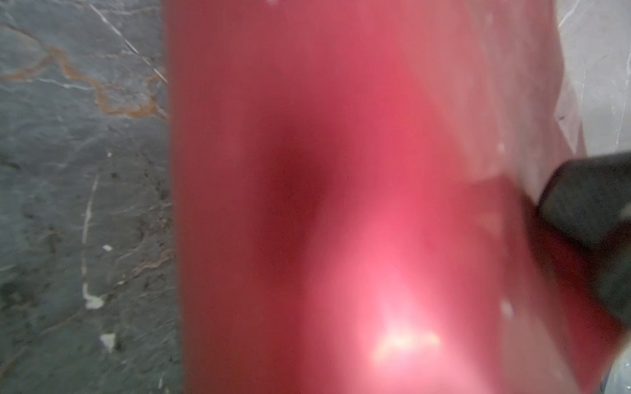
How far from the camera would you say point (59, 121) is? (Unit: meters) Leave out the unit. 0.069
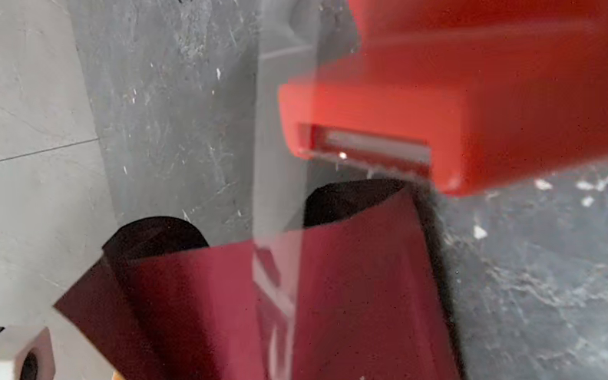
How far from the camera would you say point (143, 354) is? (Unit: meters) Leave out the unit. 0.145
